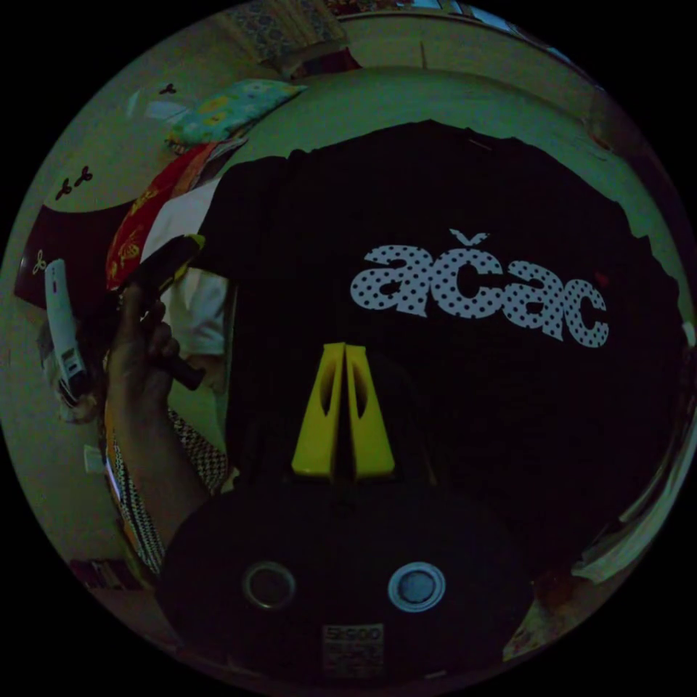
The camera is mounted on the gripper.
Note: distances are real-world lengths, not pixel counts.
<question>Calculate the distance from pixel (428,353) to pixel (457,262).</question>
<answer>14.9 cm</answer>
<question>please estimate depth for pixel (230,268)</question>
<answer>34.4 cm</answer>
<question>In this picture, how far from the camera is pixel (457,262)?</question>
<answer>27.0 cm</answer>
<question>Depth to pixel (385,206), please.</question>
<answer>30.3 cm</answer>
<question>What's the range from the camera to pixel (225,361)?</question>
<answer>38.4 cm</answer>
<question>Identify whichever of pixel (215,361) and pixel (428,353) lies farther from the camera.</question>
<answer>Pixel (215,361)</answer>
